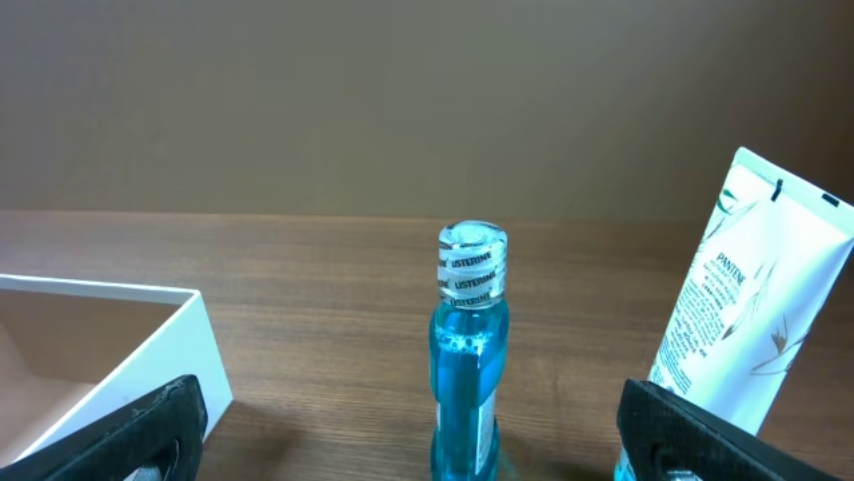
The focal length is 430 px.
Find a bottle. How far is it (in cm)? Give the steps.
Location: (470, 374)
Endpoints: (430, 350), (506, 350)
Size in the image = 506 - 430 = 76 px
Real size ≈ 3.6 cm
Depth = focal length * real size / size in the image = 430 * 3.6 / 76 = 20.4 cm
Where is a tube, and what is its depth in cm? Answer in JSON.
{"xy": [747, 301], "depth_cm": 16.0}
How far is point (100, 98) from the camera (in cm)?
59.1
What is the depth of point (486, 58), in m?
0.517
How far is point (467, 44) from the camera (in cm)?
51.2
